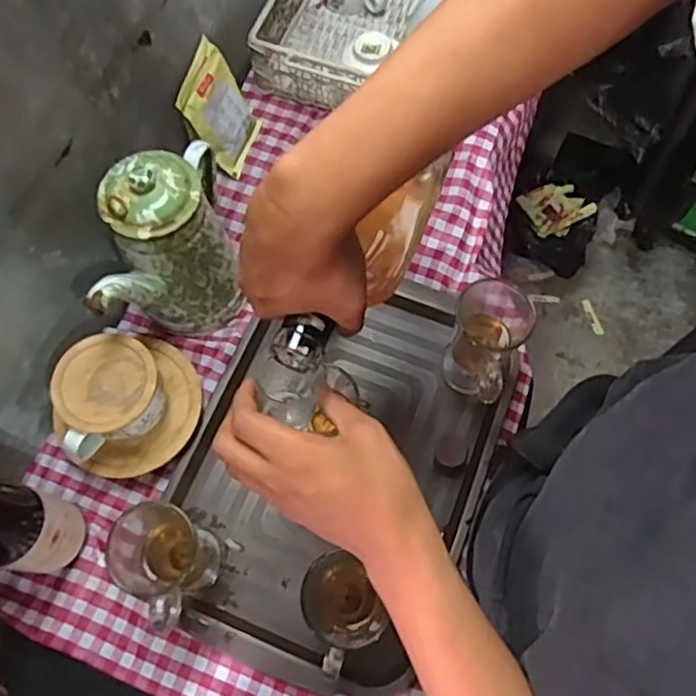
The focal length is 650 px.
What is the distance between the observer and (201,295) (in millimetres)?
691

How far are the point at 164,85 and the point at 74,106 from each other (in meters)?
0.138

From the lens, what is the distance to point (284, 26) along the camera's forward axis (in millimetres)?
849

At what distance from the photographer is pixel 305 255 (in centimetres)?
37.0

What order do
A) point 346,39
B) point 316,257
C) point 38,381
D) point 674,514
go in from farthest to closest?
point 346,39 > point 38,381 > point 316,257 > point 674,514

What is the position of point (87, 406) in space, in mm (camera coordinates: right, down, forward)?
(-248, 55, 613)

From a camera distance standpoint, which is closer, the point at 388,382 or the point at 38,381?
the point at 38,381

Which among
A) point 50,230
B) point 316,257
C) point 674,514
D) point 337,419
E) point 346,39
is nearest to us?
point 674,514

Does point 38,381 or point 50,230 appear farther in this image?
point 38,381

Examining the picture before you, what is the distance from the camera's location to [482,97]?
0.317m

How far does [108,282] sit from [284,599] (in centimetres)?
35.0

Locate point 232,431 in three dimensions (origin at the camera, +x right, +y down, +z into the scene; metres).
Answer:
(-0.071, 0.051, 0.398)

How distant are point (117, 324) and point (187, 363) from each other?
0.358ft

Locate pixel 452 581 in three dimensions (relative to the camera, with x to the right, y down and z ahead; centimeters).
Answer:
(6.0, 13.4, 37.2)

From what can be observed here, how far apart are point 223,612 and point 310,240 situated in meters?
0.434

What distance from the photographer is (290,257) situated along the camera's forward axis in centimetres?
37.4

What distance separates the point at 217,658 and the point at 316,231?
18.55 inches

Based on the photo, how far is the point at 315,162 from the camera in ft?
1.107

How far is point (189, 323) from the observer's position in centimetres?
72.6

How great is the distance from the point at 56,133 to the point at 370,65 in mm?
388

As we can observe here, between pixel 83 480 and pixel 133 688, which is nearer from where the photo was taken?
pixel 133 688

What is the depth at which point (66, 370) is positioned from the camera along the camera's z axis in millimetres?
622

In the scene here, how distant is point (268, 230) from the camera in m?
0.368
